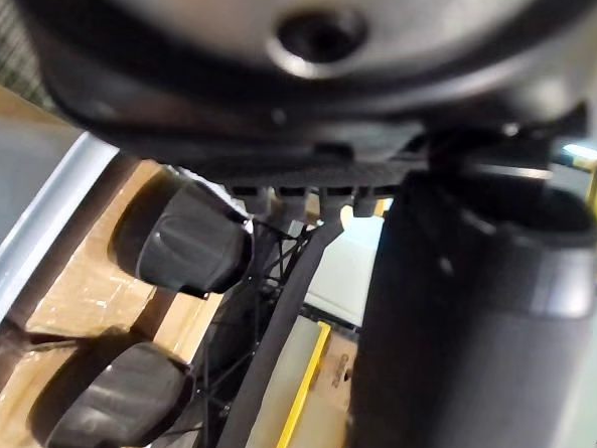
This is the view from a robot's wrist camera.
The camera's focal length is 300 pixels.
(1) Tell me the distance between the camera and the point at (x=393, y=229). Use centimetres.
Solution: 5.8
(2) Find the distance between the point at (x=71, y=252) and the camera. Use centimetres.
Solution: 33.4
(3) how much deeper in the frame is the point at (x=58, y=192) than the point at (x=520, y=165)
Use centimetres.
Solution: 27.0
(4) Find the real distance, not the image one, between the point at (x=520, y=165) and the point at (x=58, y=192). Use centimetres.
Solution: 37.8
(5) What's the 3D distance the point at (x=393, y=229) to the point at (x=71, y=252)? Use centimetres.
Solution: 37.4
(6) The point at (x=271, y=90) is how far from the camera? Use centimetres.
Solution: 4.6
